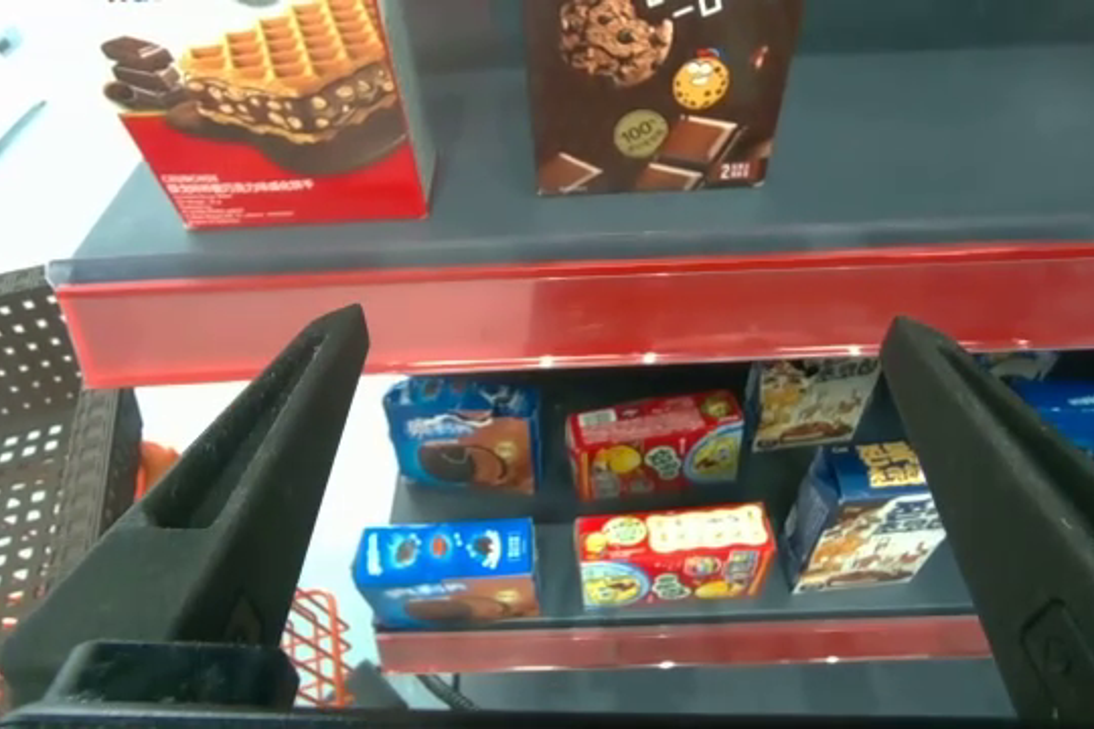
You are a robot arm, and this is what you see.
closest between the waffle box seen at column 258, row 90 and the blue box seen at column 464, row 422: waffle box
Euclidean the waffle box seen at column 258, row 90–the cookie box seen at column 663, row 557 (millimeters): 410
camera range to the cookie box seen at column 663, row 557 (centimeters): 50.4
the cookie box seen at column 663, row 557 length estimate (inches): 5.9
